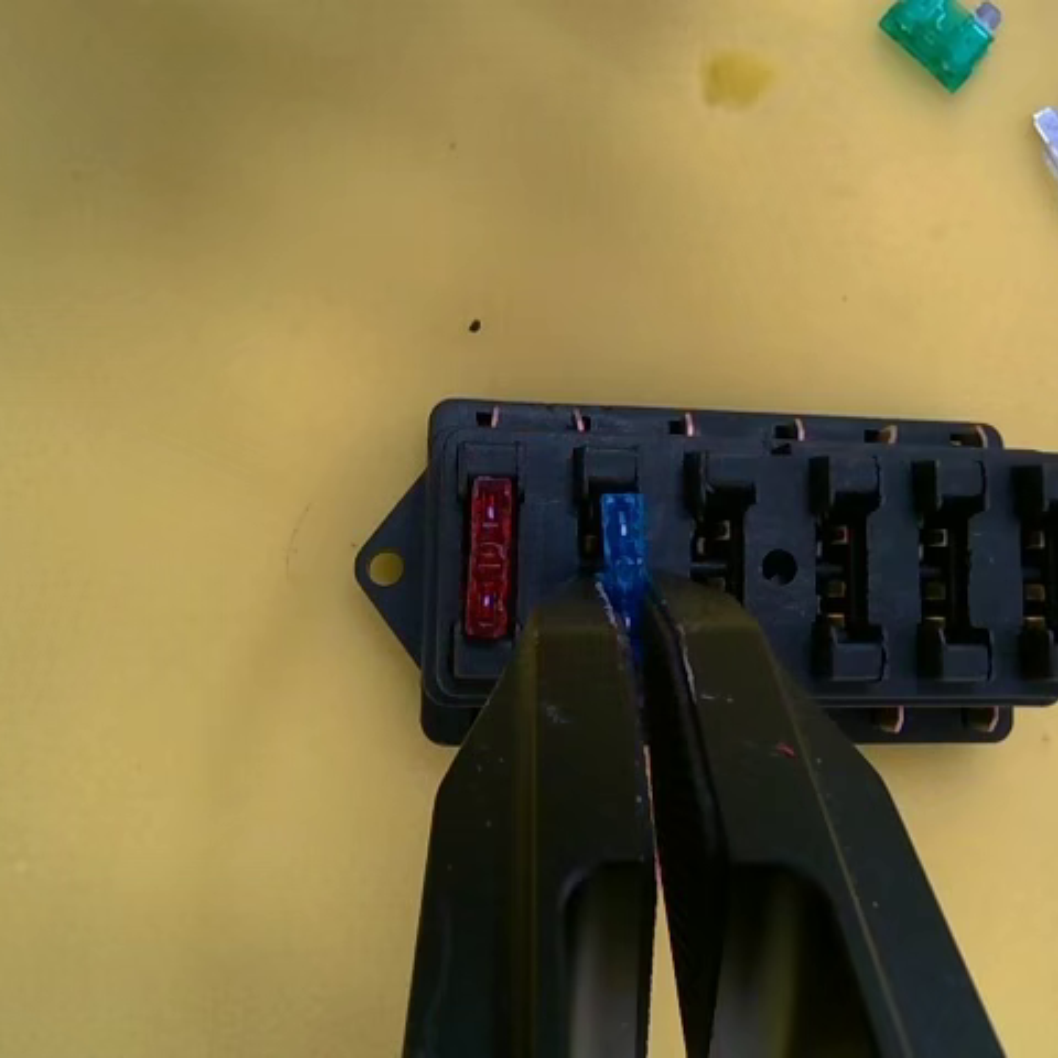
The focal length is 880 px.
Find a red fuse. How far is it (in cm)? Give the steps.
Pixel: (492, 556)
Endpoints: (487, 640), (493, 477)
Span in pixels = √((493 − 487)² + (640 − 477)²) = 163 px
True span ≈ 2.0 cm
Distance = focal length × true span / span in pixels = 880 × 2.0 / 163 = 10.8 cm
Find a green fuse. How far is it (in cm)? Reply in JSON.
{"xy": [937, 34], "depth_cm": 14.9}
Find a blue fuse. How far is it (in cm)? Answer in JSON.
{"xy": [618, 538], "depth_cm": 10.7}
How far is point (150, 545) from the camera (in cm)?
12.8
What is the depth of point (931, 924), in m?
0.058
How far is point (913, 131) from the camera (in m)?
0.150
